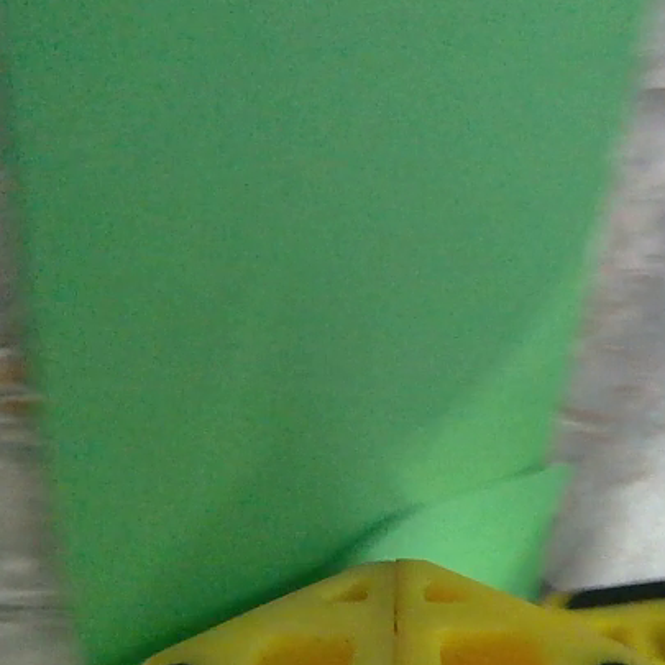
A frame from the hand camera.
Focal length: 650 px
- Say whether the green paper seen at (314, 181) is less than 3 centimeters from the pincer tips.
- Nope.
